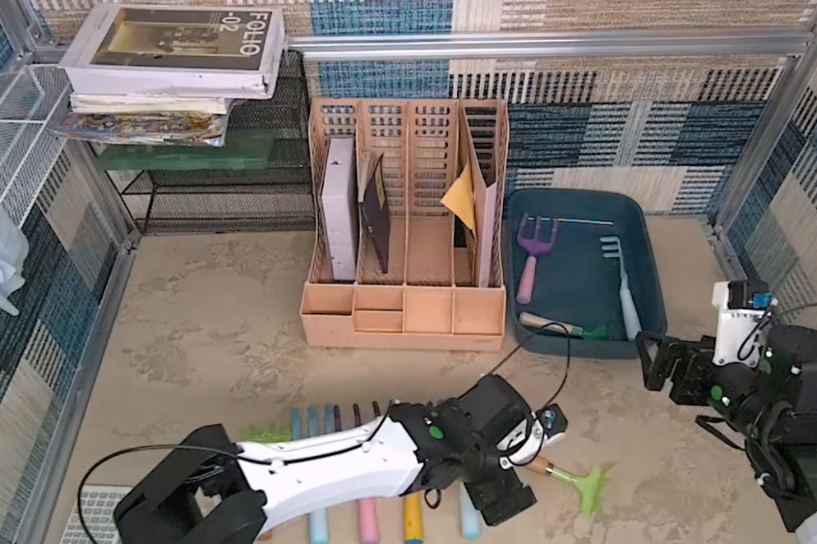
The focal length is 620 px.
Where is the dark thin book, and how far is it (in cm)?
(375, 198), 112.7 cm
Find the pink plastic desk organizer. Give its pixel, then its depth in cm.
(436, 300), 102.5 cm
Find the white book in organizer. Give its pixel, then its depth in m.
(339, 191), 0.988 m
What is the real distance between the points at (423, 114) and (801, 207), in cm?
65.2
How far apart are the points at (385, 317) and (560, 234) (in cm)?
40.6
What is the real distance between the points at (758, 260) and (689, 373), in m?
0.64
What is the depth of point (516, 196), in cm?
119.5
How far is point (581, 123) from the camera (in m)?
1.12
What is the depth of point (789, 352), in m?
0.56
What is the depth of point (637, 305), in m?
1.07
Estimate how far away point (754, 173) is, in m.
1.17
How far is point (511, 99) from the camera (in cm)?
107.3
